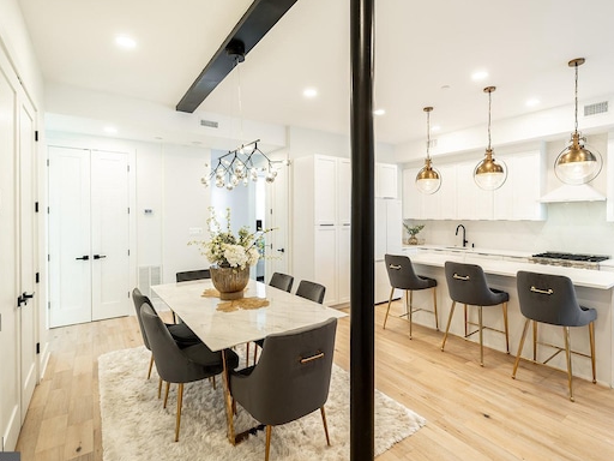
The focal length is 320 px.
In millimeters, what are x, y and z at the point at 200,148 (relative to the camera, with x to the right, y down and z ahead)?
(-1734, -1362, 5384)

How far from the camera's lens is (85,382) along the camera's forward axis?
307 cm

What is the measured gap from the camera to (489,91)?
3.70 meters

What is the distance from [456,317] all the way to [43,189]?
4776 millimetres

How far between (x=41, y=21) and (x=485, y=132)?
5520 mm

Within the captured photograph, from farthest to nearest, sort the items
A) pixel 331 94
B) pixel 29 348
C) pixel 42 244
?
1. pixel 331 94
2. pixel 42 244
3. pixel 29 348

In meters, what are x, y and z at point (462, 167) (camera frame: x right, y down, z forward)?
(2.87, -1.16, 5.78)

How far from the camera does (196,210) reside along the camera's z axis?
5.39 m

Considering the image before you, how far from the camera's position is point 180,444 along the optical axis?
2154mm

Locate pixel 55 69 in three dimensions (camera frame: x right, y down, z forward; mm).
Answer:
(-2519, -1629, 3335)

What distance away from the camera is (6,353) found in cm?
204

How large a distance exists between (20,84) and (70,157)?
7.99 ft

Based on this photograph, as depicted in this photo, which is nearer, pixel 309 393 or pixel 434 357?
pixel 309 393

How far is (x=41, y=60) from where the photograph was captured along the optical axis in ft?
10.4

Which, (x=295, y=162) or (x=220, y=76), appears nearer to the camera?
(x=220, y=76)

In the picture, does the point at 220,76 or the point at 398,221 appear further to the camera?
the point at 398,221

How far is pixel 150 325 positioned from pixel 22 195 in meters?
1.44

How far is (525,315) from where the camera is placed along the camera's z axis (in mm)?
2807

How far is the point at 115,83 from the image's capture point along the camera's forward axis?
3.66 metres

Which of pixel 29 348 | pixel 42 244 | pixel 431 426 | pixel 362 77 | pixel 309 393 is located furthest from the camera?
pixel 42 244

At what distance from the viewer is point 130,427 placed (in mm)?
2340

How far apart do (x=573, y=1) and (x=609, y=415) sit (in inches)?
118

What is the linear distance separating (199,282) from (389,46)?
3.01 metres
